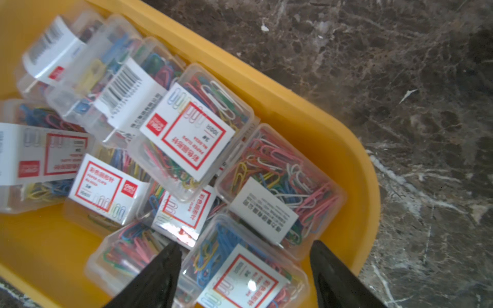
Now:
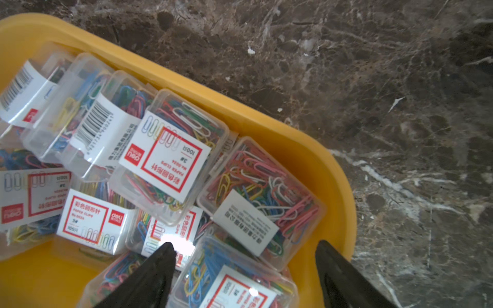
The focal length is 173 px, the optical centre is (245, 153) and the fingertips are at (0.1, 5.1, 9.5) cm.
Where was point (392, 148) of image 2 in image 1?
[400, 140]
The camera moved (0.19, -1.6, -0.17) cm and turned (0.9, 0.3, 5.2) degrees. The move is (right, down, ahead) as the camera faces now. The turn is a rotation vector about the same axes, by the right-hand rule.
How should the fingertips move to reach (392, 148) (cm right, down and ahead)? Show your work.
Match in image 1: (400, 140)
Lens distortion: small
Corrected for the turn = (400, 140) rotated by (-0.9, -0.3, -5.2) degrees = (396, 129)
Disparity in y = 129 - 148 = -19 px
Pixels from centre = 129 - 153 = -24 px
Depth = (focal length × move down - pixels from centre × move ahead) / disparity = (173 × (-1.6) - (-24) × (-0.17)) / (-19) = (-276.8 - 4.08) / (-19) = -280.88 / (-19) = 14.8 cm
Right of the camera = (x - centre x) × depth / focal length = (392 - 245) × 14.8 / 173 = 12.6 cm
Down from the camera = (y - centre y) × depth / focal length = (148 - 153) × 14.8 / 173 = -0.4 cm
From the fingertips = (right, down, depth) - fingertips = (12.6, -0.4, 14.8) - (0.1, 5.1, 9.5) = (12.5, -5.5, 5.3) cm
Would the fingertips close on that exact spot? no
